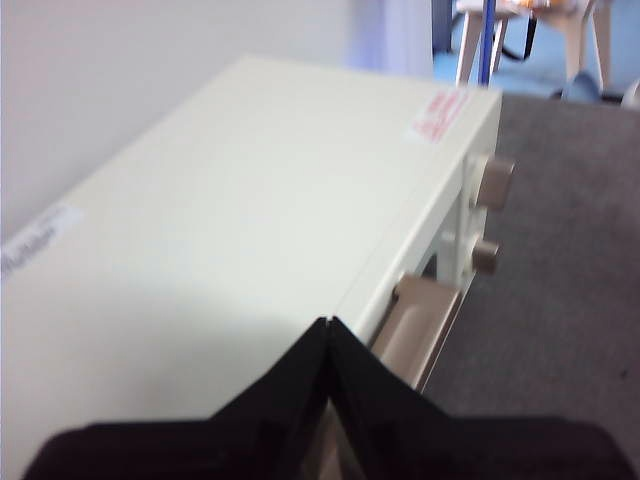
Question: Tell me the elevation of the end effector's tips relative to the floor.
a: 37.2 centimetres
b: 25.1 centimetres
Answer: b

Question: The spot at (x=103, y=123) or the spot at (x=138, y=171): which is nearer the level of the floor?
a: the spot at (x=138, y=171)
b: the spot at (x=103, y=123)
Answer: b

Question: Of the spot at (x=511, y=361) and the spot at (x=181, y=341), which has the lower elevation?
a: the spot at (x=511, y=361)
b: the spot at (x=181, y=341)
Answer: a

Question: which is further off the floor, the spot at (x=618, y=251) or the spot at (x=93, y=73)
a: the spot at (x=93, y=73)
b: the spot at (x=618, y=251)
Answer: a

